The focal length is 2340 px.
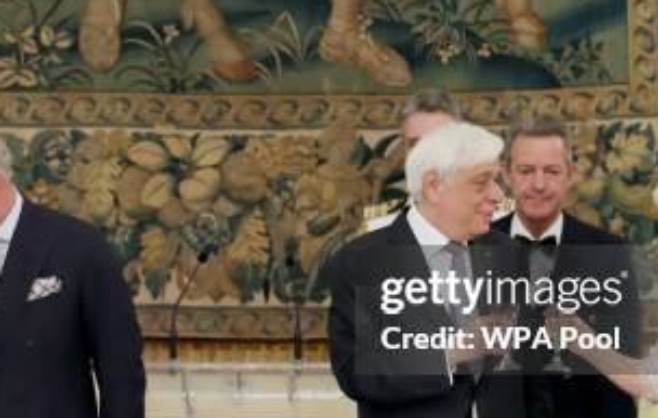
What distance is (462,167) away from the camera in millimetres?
5927

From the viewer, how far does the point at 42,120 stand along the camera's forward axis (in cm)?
934

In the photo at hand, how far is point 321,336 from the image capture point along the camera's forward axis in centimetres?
921

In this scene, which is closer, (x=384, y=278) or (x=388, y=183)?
(x=384, y=278)

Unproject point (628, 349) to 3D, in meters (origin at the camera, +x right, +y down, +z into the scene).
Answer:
(0.94, 0.44, 7.43)

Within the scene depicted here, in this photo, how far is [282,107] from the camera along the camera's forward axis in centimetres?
937

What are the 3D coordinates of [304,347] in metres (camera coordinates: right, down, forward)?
(-0.10, 0.54, 9.20)

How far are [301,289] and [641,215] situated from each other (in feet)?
4.46

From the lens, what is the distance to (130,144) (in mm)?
9356

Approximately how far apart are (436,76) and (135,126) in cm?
122

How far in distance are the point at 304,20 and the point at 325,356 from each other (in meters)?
1.35

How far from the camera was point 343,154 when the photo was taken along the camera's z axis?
30.6 feet

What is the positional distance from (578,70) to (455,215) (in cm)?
341

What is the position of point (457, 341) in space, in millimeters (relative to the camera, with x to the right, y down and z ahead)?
(315, 323, 5765)

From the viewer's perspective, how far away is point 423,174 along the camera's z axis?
597cm

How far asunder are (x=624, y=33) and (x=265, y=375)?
6.37ft

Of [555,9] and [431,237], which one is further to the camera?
[555,9]

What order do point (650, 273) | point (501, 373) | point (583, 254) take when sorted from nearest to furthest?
point (501, 373), point (583, 254), point (650, 273)

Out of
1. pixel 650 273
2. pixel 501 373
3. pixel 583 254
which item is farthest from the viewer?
pixel 650 273

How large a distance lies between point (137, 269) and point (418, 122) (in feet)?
6.71

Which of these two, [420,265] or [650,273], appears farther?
[650,273]

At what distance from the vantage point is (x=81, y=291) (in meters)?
6.04

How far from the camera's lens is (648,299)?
9.11 metres
